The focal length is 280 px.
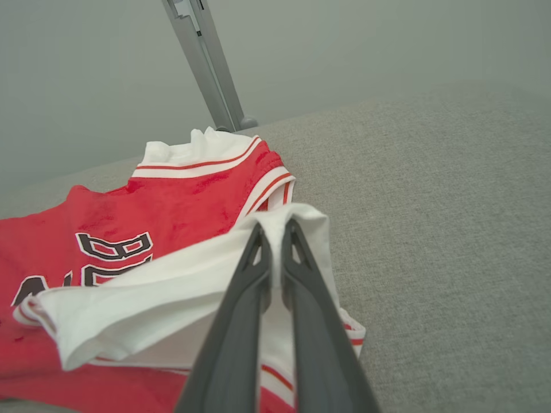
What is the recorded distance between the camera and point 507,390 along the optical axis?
5.47 inches

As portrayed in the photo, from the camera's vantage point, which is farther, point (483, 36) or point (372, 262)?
point (483, 36)

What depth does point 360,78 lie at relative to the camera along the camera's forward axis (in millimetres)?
619

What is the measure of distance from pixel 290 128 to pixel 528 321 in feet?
0.923

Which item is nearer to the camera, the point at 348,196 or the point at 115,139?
the point at 348,196

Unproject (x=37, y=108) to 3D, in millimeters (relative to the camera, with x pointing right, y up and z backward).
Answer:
(-549, 226, -609)

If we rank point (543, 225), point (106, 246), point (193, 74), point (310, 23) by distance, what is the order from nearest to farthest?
point (543, 225) → point (106, 246) → point (310, 23) → point (193, 74)

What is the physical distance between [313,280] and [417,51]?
2.215ft

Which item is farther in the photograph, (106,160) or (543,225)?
(106,160)

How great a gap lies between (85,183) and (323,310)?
40.1 centimetres

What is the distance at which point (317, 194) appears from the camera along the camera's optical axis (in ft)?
0.837

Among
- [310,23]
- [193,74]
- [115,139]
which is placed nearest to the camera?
[310,23]

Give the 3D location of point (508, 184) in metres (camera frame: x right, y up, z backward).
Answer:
(0.185, 0.017, -0.225)

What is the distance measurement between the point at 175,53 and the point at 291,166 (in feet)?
1.437

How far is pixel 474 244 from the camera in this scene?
0.195 metres

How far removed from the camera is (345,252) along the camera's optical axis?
208mm

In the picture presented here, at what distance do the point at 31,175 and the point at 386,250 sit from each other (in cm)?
92.7

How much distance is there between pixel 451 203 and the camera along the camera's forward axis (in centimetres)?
22.2

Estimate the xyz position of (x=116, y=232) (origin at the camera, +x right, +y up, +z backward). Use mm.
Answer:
(-152, -25, -261)

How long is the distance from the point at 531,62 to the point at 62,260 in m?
0.913

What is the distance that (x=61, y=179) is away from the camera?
0.396 meters

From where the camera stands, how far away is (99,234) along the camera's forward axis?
10.14 inches

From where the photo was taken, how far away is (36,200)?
35.9cm
